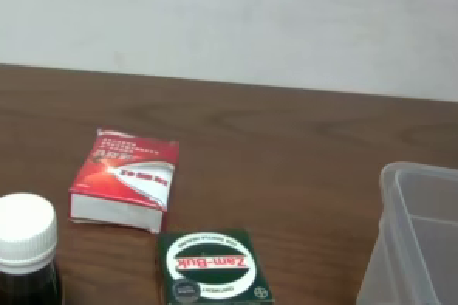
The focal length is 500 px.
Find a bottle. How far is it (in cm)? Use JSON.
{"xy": [25, 302], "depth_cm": 20.8}
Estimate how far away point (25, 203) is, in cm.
21.1
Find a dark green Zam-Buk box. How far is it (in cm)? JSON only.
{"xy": [214, 285], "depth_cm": 29.5}
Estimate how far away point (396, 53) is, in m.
0.587
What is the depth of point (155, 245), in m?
0.327
